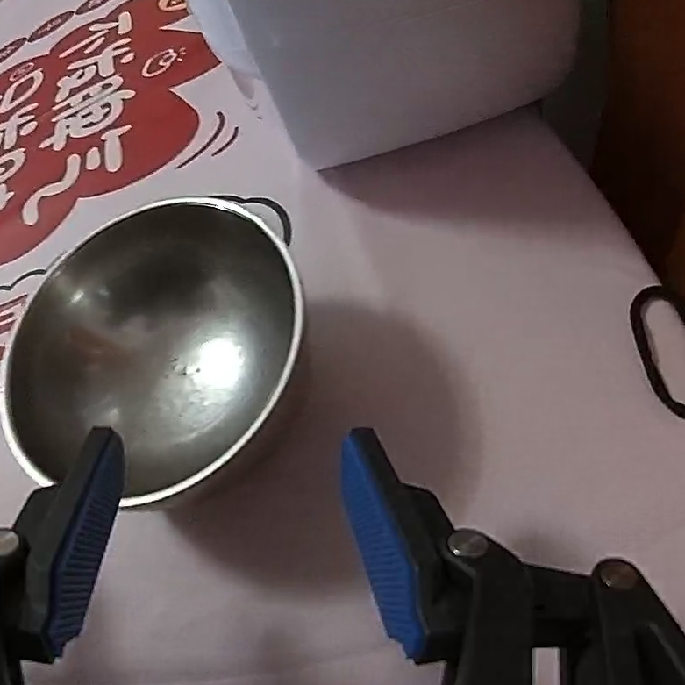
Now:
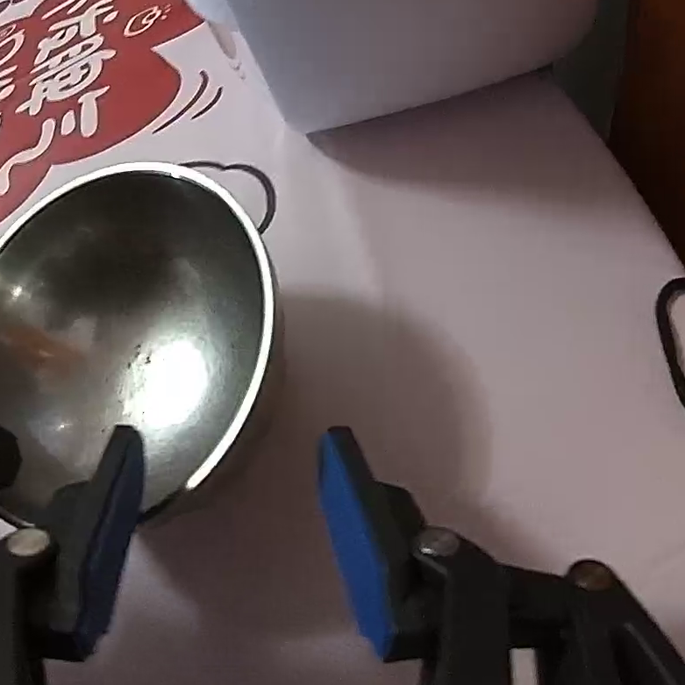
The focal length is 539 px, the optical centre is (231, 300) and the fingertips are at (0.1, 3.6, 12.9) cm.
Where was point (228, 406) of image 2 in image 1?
[255, 406]
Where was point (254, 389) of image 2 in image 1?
[278, 392]
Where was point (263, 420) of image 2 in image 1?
[284, 419]
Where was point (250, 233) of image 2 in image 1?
[283, 255]
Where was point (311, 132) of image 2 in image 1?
[323, 168]
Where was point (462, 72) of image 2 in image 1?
[458, 110]
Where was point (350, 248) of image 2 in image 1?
[360, 269]
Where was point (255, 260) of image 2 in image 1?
[288, 279]
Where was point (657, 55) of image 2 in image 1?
[631, 89]
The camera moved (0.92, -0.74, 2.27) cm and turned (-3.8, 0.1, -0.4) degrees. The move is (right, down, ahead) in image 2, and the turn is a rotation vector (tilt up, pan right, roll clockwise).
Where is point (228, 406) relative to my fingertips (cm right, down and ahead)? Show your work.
Same point in image 1: (255, 406)
Lens distortion: small
Without the rotation = (255, 406) rotated by (3.8, -0.1, 0.4) degrees = (253, 369)
Parallax in y = 369 - 406 = -37 px
Pixels from centre = 369 - 300 = 69 px
Depth = (focal length × move down - pixels from centre × move ahead) / parallax = (539 × (-0.74) - 69 × 2.27) / (-37) = (-398.86 - 156.63) / (-37) = -555.49 / (-37) = 15.0 cm
Right of the camera = (x - centre x) × depth / focal length = (228 - 231) × 15.0 / 539 = -0.1 cm
Down from the camera = (y - centre y) × depth / focal length = (406 - 300) × 15.0 / 539 = 2.9 cm
From the fingertips = (right, down, depth) - fingertips = (-0.1, 2.9, 15.0) - (0.1, 3.6, 12.9) = (-0.2, -0.7, 2.1) cm
If I closed now, would that point be between the fingertips? no
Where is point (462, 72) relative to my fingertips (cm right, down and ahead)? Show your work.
Same point in image 1: (458, 110)
Lens distortion: too large to triangulate
Estimated depth ≈ 18.0 cm
Right of the camera ≈ 8.9 cm
Down from the camera ≈ -8.8 cm
From the fingertips = (right, down, depth) - fingertips = (8.9, -8.8, 18.0) - (0.1, 3.6, 12.9) = (8.8, -12.4, 5.1) cm
If I closed now, would that point be between the fingertips? no
